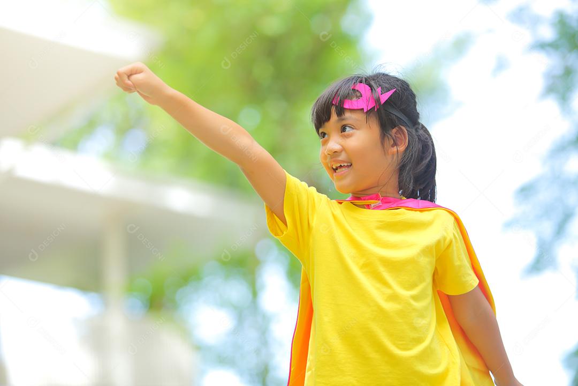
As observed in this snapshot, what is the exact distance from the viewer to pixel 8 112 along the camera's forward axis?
5.06 metres

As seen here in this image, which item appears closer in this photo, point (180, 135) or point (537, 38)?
point (537, 38)

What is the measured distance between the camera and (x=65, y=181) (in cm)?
621

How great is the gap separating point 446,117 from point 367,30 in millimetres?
1652

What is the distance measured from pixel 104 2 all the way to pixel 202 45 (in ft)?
4.95

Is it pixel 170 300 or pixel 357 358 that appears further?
pixel 170 300

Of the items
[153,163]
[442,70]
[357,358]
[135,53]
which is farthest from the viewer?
[153,163]

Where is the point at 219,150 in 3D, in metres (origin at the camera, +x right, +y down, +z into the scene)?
(-0.13, -0.08, 1.40)

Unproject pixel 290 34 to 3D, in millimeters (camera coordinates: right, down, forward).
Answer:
(21, -1756, 8164)

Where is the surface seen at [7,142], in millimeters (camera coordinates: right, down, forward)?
(-2214, -394, 5789)

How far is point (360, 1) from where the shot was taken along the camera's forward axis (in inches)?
327

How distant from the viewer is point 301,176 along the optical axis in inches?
315

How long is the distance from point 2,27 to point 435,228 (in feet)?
12.1

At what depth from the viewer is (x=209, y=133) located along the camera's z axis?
4.53ft

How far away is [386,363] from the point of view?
4.50 feet

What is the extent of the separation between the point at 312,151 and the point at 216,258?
7.72 ft

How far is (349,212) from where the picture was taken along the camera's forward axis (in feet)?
5.01

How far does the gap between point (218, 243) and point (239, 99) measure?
171cm

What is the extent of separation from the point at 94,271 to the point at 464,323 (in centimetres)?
859

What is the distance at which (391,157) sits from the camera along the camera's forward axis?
1601 mm

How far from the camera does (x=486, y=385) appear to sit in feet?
5.13

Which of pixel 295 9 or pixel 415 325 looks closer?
pixel 415 325

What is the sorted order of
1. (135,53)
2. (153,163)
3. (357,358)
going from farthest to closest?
(153,163), (135,53), (357,358)
